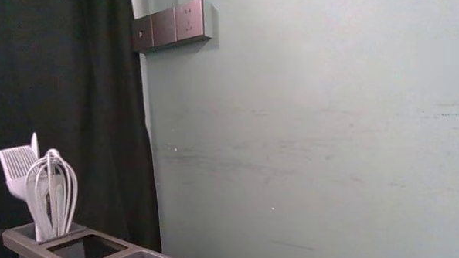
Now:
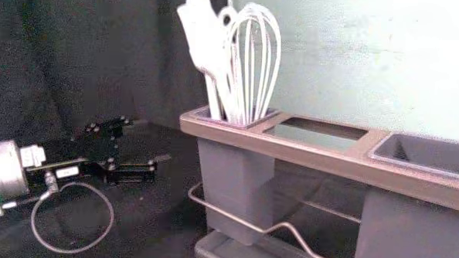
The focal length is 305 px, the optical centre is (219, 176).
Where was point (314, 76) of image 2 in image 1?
[215, 186]
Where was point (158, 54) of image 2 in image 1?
[76, 163]
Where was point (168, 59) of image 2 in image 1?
[86, 167]
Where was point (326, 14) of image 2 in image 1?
[219, 137]
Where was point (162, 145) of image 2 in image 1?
hidden
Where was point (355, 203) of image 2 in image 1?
out of view
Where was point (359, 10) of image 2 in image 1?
[243, 136]
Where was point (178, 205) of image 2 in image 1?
out of view
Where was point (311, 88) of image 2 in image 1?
[214, 196]
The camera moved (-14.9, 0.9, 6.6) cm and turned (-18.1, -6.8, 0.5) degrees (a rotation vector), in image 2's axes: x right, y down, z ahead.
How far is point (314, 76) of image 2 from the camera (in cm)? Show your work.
Same point in image 1: (215, 186)
Lens distortion: small
Corrected for the turn = (215, 186) rotated by (18.1, 6.8, -0.5) degrees = (252, 87)
Shift in x = 252 - 314 = -62 px
Pixels from centre = 252 - 219 = 33 px
Depth = (focal length * move right - pixels from centre * move ahead) / shift = (305 * (-14.9) - 33 * 6.6) / (-62) = (-4544.5 - 217.8) / (-62) = -4762.3 / (-62) = 76.8 cm
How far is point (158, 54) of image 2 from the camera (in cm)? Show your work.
Same point in image 1: (76, 163)
Lens distortion: small
Corrected for the turn = (76, 163) rotated by (18.1, 6.8, -0.5) degrees = (110, 66)
Shift in x = 110 - 158 = -48 px
Pixels from centre = 110 - 219 = -109 px
Depth = (focal length * move right - pixels from centre * move ahead) / shift = (305 * (-14.9) - (-109) * 6.6) / (-48) = (-4544.5 - (-719.4)) / (-48) = -3825.1 / (-48) = 79.7 cm
